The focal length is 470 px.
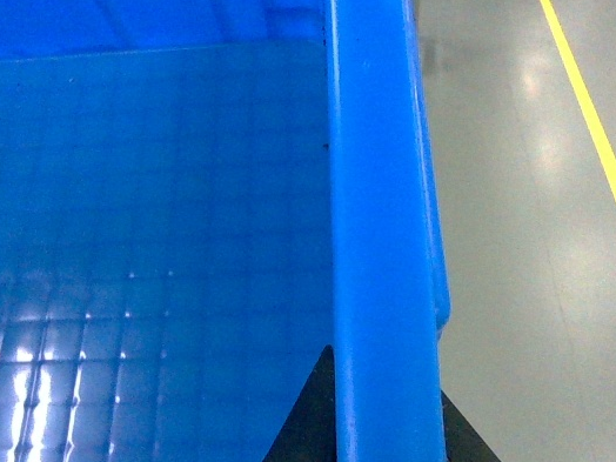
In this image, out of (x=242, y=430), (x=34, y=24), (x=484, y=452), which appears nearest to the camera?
(x=484, y=452)

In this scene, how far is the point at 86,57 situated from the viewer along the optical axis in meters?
0.302

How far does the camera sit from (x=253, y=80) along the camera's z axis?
0.286 metres

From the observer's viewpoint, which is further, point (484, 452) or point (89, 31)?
point (89, 31)

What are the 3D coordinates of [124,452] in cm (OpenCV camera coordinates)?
(-8.7, 10.5, 22.1)

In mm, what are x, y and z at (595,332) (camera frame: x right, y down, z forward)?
(746, 263, 1194)

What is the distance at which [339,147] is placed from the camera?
81 mm

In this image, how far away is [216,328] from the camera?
237 millimetres

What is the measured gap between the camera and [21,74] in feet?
0.990

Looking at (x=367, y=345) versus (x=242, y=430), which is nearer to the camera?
(x=367, y=345)

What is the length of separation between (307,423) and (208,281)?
184 mm

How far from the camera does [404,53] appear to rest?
0.289ft

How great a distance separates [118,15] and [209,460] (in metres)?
0.248

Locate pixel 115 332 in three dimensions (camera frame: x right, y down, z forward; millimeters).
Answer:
(-99, 52, 242)

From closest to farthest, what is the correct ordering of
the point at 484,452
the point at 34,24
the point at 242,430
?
1. the point at 484,452
2. the point at 242,430
3. the point at 34,24

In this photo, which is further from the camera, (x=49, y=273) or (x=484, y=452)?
(x=49, y=273)

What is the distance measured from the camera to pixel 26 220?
10.64 inches

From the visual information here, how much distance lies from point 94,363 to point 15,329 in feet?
0.163

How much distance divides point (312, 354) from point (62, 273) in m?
0.143

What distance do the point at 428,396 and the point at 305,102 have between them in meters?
0.235

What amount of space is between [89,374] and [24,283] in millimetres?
66

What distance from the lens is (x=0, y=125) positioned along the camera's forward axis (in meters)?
0.292

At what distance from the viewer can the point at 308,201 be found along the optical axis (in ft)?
0.849
